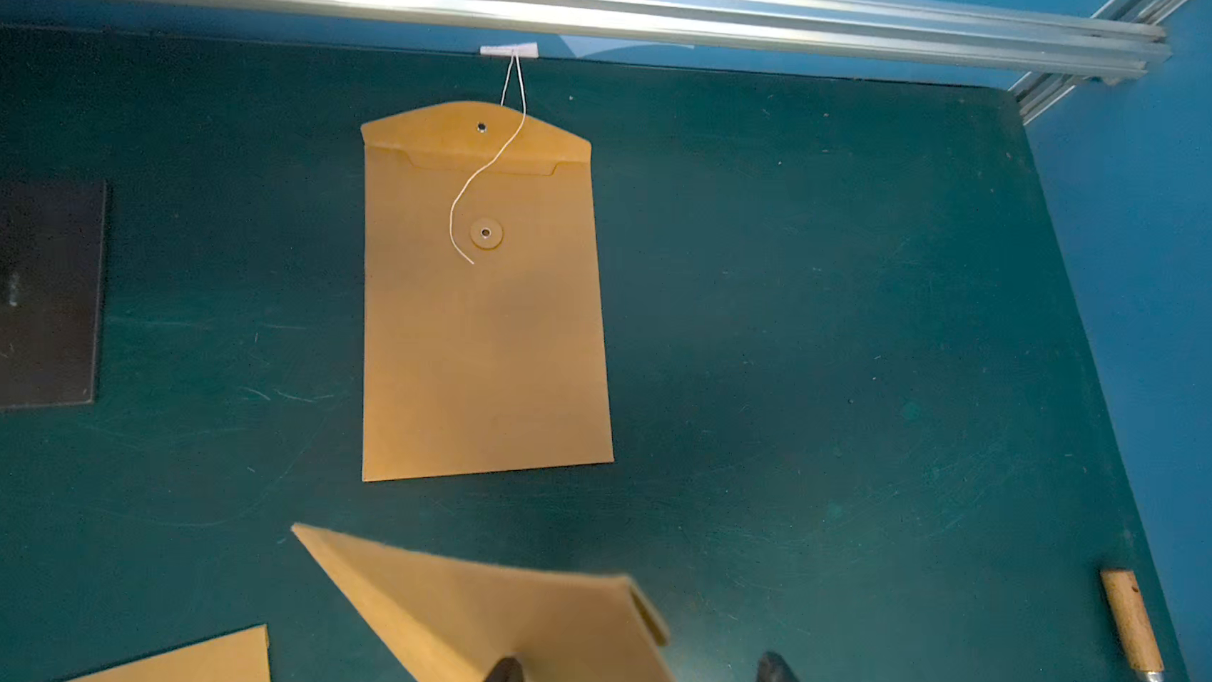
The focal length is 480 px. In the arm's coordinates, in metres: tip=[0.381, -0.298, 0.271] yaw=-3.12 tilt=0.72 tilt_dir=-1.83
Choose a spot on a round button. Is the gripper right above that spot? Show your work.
Round button: at (488, 232)
Where the gripper would land: (552, 552)
Error right in the image ≈ -0.058 m
Error up in the image ≈ 0.221 m
Image right, in the arm's axes = (cos(yaw), sin(yaw)) = (cos(-3.12), sin(-3.12)) = (-1.000, -0.022)
Image up, in the arm's axes = (-sin(yaw), cos(yaw)) = (0.022, -1.000)
Move = error right · image right + error up · image up = -0.058 · (-1.000, -0.022) + 0.221 · (0.022, -1.000) = (0.063, -0.220) m
Target = tip + move = (0.381, -0.298) + (0.063, -0.220) = (0.444, -0.518) m
Length of the move = √(0.063² + (-0.220)²) = 0.229 m
Lined up (within 0.02 m)? 0.229 ≥ 0.02, so no
